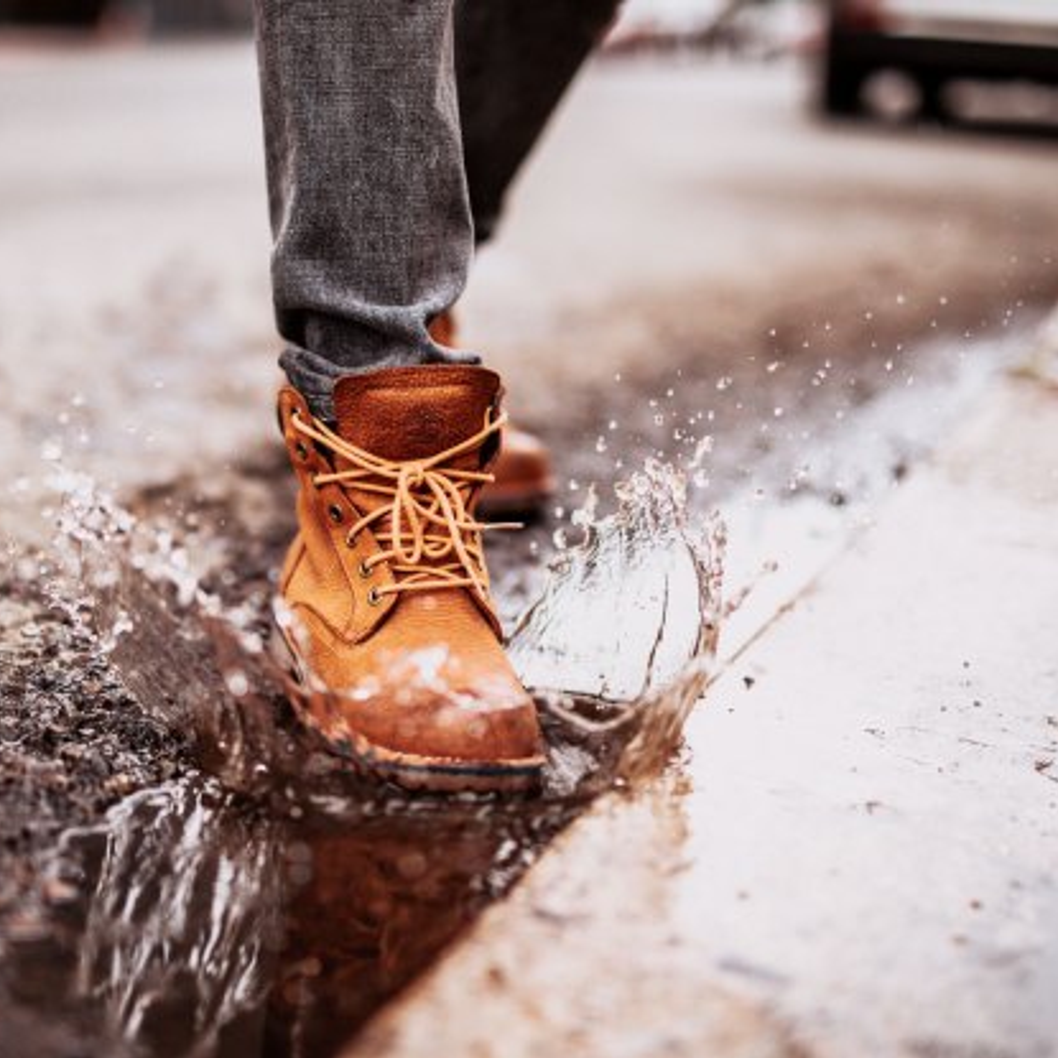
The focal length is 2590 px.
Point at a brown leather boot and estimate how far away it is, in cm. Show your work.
Pixel: (401, 579)
Opposite edges: (370, 376), (437, 789)
Size in pixels = sqrt((437 - 370)**2 + (789 - 376)**2) = 418 px
True size ~ 21.0 cm
Depth = focal length * true size / size in pixels = 2590 * 21.0 / 418 = 130.1 cm
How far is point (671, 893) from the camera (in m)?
1.12
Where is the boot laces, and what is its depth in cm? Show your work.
Pixel: (416, 511)
Opposite edges: (299, 414), (485, 574)
Size in pixels = sqrt((485 - 299)**2 + (574 - 414)**2) = 245 px
True size ~ 12.4 cm
Depth = focal length * true size / size in pixels = 2590 * 12.4 / 245 = 131.1 cm
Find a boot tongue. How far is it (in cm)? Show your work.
Pixel: (416, 409)
Opposite edges: (335, 416), (495, 401)
Size in pixels = sqrt((495 - 335)**2 + (416 - 401)**2) = 161 px
True size ~ 8.2 cm
Depth = focal length * true size / size in pixels = 2590 * 8.2 / 161 = 131.9 cm
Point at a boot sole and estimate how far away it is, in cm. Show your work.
Pixel: (414, 763)
Opposite edges: (289, 699), (534, 791)
Size in pixels = sqrt((534 - 289)**2 + (791 - 699)**2) = 262 px
True size ~ 12.2 cm
Depth = focal length * true size / size in pixels = 2590 * 12.2 / 262 = 120.6 cm
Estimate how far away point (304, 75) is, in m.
1.29
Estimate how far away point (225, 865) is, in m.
1.14
